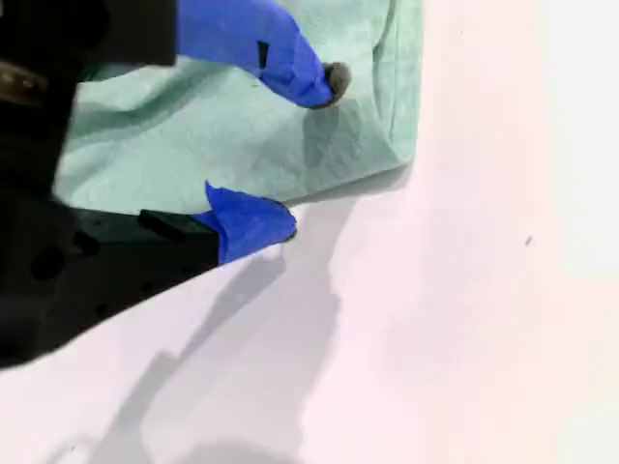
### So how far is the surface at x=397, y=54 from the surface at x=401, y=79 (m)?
0.011

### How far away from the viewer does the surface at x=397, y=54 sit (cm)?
15.0

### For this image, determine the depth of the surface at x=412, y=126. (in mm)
146

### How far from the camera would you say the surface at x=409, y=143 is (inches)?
5.7

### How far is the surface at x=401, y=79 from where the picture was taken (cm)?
14.8

